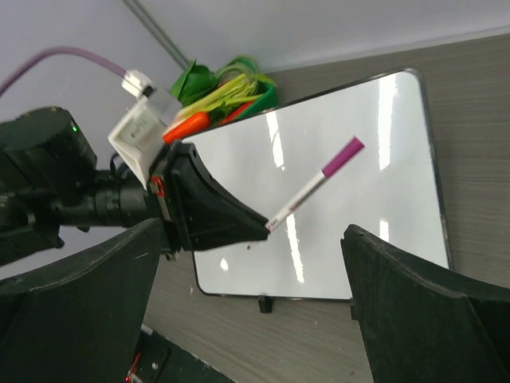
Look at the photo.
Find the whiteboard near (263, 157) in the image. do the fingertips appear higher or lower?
In the image, the fingertips appear lower than the whiteboard near (263, 157).
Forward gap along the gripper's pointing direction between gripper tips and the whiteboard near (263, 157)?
Looks like 26.9 centimeters.
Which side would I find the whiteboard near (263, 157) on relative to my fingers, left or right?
The answer is right.
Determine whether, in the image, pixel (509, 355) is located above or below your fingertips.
In the image, pixel (509, 355) is below the fingertips.
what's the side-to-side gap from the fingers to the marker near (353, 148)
Something like 7.8 centimeters to the right.
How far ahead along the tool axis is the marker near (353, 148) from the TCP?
About 10.0 centimeters, forward only.
